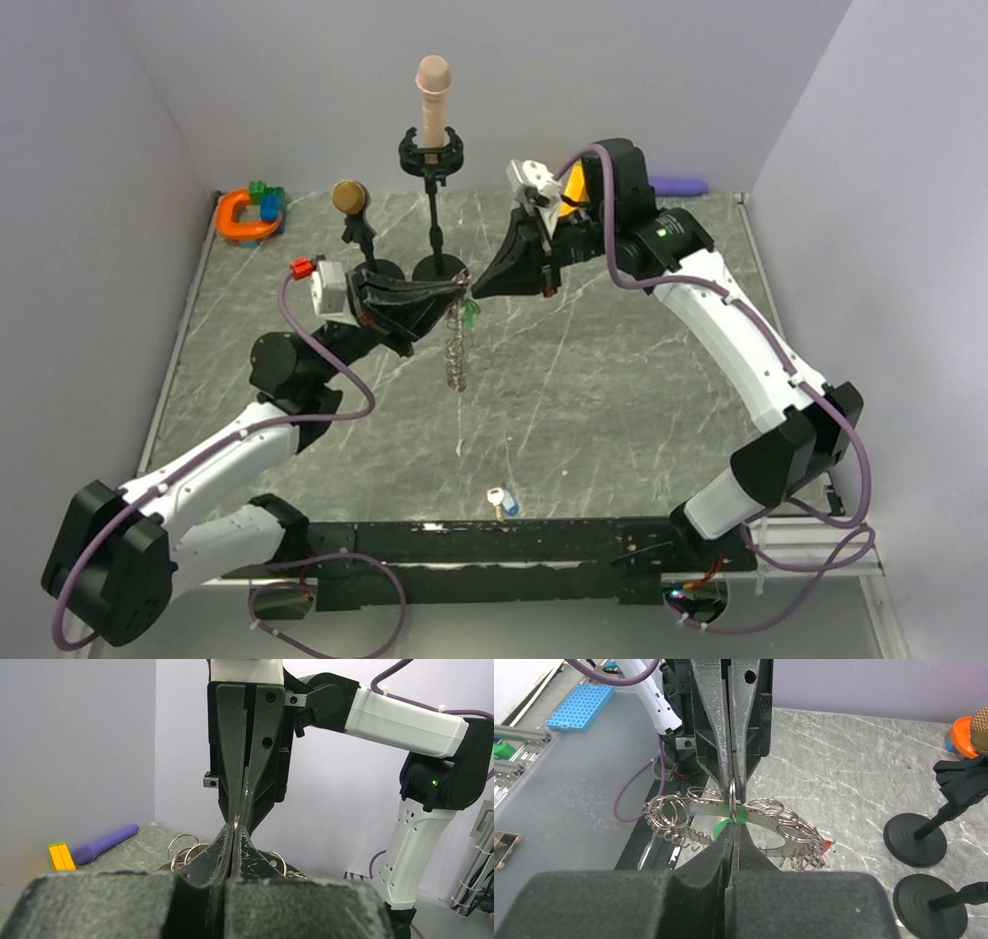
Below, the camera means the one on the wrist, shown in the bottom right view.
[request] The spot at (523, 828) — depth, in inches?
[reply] 22.9
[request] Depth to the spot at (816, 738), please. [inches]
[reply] 25.8
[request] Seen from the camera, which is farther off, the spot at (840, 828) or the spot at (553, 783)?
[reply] spot at (553, 783)
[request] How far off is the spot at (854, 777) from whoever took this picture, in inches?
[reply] 23.0
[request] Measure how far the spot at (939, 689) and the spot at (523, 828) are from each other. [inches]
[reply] 41.6
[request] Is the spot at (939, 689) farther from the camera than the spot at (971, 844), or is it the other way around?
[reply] spot at (939, 689)
